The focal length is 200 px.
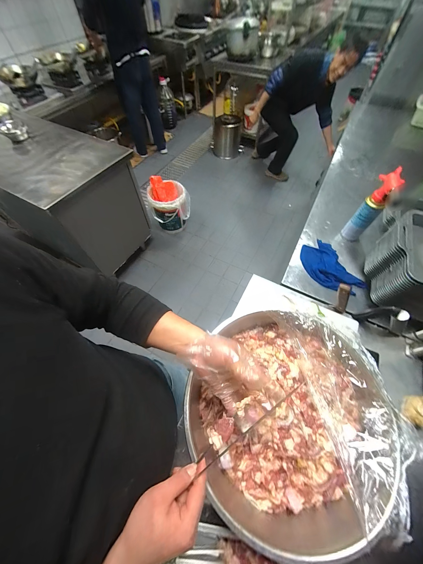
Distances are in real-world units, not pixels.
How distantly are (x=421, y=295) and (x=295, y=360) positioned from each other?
38.6 cm

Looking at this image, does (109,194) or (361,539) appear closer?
(361,539)

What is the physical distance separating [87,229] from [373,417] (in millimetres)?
1812

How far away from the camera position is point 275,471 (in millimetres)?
409

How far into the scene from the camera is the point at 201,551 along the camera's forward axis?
1.238ft

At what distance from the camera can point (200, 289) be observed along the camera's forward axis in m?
1.614

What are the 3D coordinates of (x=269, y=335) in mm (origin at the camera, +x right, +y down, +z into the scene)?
(150, 137, 517)

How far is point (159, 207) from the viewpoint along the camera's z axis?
161.5 centimetres

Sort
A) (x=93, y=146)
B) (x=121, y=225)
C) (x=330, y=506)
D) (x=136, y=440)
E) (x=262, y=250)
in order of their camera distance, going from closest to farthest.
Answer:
(x=136, y=440)
(x=330, y=506)
(x=93, y=146)
(x=121, y=225)
(x=262, y=250)

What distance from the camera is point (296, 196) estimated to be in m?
2.307

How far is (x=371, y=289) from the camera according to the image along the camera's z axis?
0.643 metres

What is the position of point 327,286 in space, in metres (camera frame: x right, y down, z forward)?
(0.405, 0.015, 0.698)

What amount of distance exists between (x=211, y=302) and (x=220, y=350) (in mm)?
1259

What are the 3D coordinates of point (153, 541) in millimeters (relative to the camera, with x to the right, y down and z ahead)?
(-64, 287, 222)

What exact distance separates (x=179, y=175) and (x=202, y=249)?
111.4cm

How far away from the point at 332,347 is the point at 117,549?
464mm

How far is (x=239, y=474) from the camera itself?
39.3cm

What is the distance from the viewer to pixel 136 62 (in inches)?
72.15

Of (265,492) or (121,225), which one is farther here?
(121,225)

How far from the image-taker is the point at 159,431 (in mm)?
329

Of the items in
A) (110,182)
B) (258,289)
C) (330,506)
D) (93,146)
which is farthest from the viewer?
(110,182)

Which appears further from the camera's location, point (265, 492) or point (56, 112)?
point (56, 112)

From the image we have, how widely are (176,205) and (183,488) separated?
1629 millimetres
